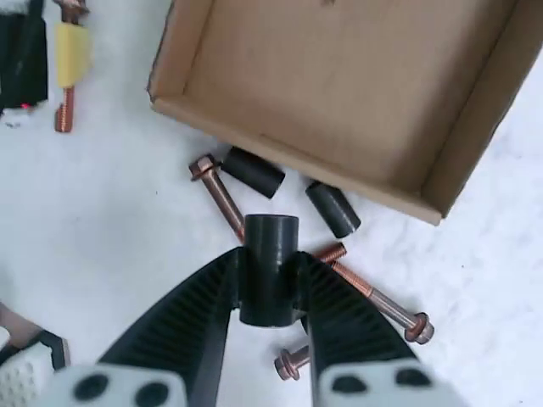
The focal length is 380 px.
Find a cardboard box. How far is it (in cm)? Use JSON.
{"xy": [382, 97], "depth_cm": 21.3}
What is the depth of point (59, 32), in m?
0.19
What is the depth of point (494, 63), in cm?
19.4
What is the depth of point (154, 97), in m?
0.18
